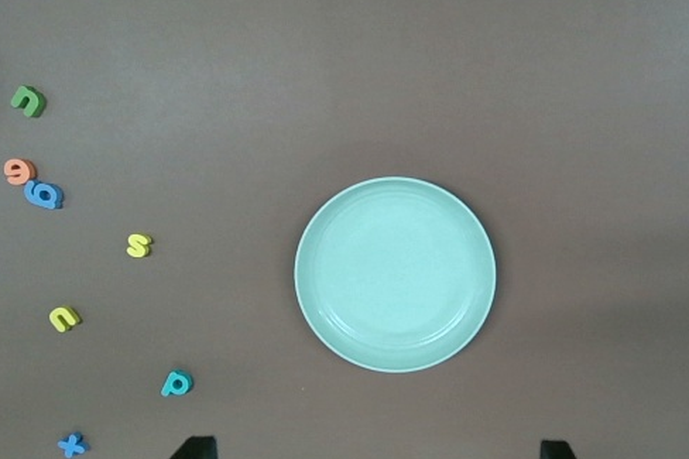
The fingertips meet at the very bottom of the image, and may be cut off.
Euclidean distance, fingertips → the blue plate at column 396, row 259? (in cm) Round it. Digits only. 40
